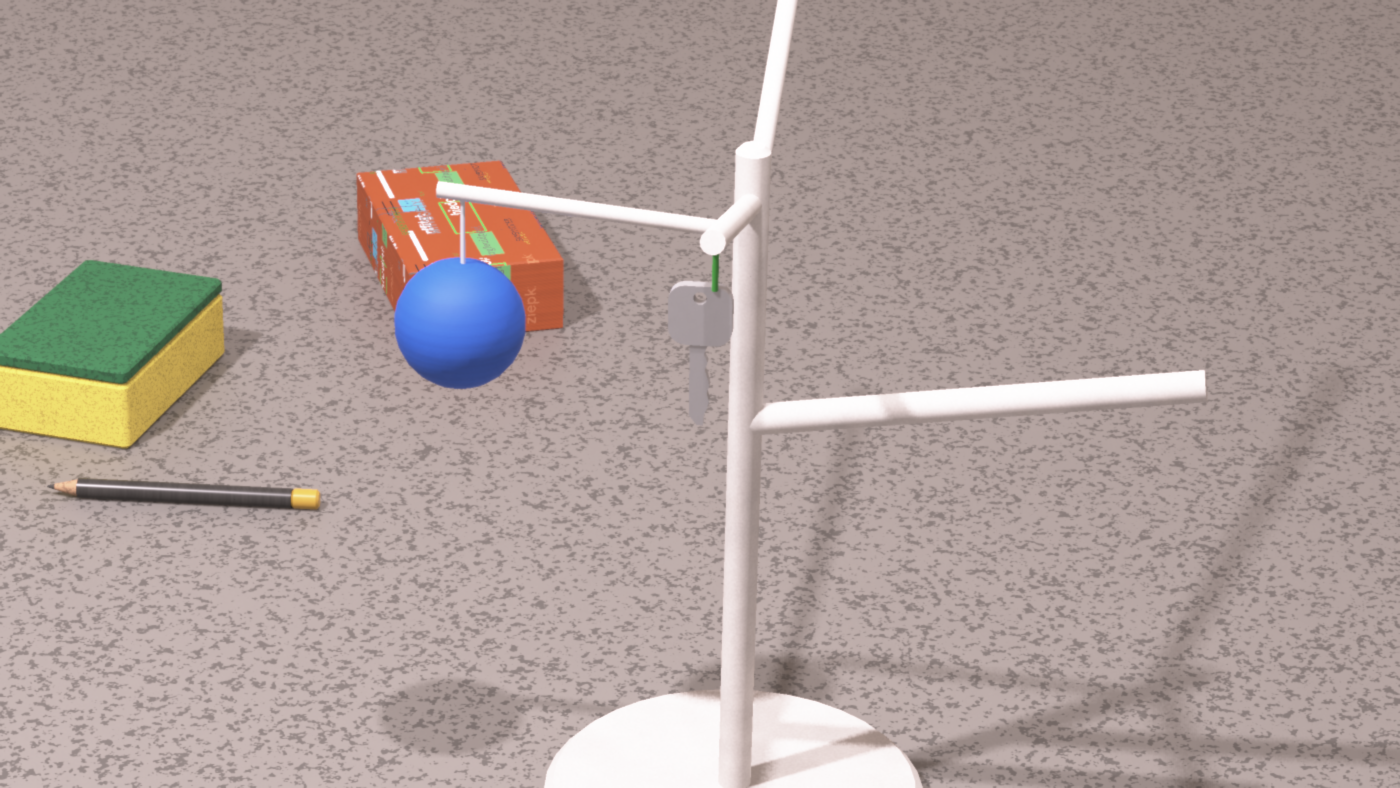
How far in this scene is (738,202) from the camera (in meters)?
1.10

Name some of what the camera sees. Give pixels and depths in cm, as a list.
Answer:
- key (700, 333): 105.1 cm
- box (431, 234): 158.6 cm

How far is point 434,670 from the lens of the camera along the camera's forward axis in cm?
130.8

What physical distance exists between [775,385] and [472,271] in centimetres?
40.5

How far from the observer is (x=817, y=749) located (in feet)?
4.06

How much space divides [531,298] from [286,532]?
213 millimetres

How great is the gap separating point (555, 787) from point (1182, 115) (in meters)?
0.74

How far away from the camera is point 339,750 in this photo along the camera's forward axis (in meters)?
1.26

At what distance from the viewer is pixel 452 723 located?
1.27 metres

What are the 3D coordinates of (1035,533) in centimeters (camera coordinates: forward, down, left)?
(141.5, 5.6, -13.4)

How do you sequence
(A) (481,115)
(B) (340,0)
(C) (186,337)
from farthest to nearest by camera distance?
(B) (340,0) > (A) (481,115) > (C) (186,337)

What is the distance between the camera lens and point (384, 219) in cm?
160.1

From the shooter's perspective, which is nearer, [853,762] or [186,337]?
[853,762]

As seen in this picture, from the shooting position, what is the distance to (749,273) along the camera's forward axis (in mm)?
1128

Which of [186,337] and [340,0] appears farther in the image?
[340,0]

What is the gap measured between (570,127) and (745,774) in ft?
2.14

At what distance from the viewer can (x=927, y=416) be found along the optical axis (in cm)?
114.2

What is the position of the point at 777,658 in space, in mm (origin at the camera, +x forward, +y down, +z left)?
(1321, 98, -29)
